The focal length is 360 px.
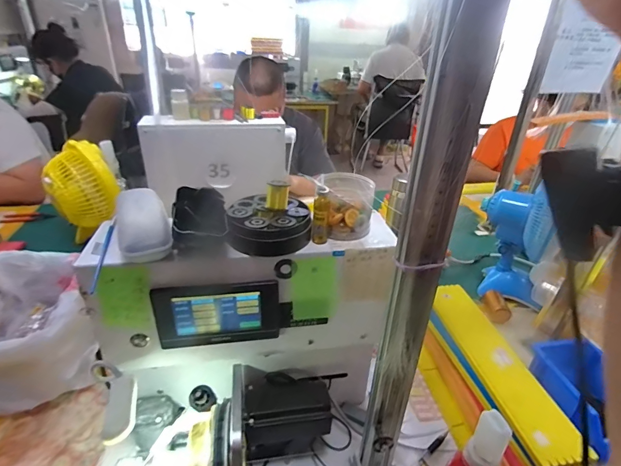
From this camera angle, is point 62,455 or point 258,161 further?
point 258,161

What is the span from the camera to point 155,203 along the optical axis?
0.430 m

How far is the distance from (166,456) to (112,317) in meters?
0.227

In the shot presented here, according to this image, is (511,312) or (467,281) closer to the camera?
(511,312)

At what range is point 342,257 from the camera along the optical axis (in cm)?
41.1

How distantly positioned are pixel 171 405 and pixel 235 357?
0.142 m

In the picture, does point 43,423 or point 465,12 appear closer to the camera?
point 465,12

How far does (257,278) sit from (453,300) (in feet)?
1.531

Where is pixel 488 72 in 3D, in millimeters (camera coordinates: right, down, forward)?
(120, -108, 244)

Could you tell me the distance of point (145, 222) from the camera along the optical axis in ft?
1.315

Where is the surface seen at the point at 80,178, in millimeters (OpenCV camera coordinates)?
(-680, -162, 1076)

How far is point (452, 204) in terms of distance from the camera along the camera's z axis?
0.966 ft

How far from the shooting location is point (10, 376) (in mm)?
611

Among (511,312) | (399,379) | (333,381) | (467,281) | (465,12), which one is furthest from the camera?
(467,281)

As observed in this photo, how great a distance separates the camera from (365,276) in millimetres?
427

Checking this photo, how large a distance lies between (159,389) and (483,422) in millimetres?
443

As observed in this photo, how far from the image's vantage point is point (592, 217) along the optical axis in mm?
222

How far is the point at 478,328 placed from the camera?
25.82 inches

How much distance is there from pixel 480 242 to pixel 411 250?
2.956ft

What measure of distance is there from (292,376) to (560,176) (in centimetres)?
45.0

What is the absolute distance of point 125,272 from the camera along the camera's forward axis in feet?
1.272

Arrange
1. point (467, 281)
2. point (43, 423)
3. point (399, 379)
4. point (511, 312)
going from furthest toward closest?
point (467, 281)
point (511, 312)
point (43, 423)
point (399, 379)

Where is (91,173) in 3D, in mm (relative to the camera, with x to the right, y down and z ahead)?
(-655, -176, 1083)
